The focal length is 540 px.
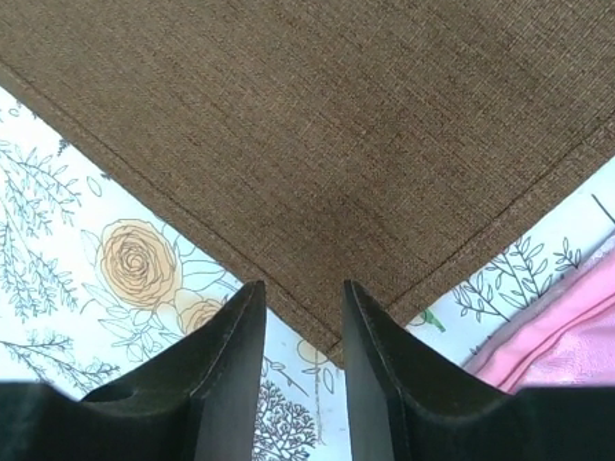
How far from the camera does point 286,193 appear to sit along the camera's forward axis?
0.631 ft

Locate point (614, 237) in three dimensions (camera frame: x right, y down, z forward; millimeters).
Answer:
(92, 2, 161)

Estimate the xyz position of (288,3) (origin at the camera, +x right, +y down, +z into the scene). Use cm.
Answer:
(-0.6, -7.4, 17.5)

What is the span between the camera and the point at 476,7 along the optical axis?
158 millimetres

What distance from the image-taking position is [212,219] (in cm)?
20.5

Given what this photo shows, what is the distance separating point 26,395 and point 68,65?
0.202 m

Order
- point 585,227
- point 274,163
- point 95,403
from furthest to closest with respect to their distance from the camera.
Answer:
point 274,163
point 585,227
point 95,403

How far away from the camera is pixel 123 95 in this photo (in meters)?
0.203

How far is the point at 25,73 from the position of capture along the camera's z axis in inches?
8.42

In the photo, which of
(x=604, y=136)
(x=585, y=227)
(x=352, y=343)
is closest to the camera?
(x=352, y=343)

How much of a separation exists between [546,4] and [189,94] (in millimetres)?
120

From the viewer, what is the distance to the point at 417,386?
7.9 centimetres

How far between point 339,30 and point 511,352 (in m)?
0.118

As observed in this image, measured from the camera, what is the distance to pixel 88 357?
0.800ft

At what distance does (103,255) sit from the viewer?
0.741 feet

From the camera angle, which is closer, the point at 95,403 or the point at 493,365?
the point at 95,403

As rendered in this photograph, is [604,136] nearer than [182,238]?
Yes

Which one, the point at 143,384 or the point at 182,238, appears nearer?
the point at 143,384

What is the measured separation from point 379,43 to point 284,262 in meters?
0.083

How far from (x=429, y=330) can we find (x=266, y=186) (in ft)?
0.253

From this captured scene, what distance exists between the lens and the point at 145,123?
203 millimetres

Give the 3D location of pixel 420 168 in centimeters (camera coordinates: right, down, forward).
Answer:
(3.6, -2.0, 17.2)

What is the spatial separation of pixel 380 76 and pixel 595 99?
0.062m
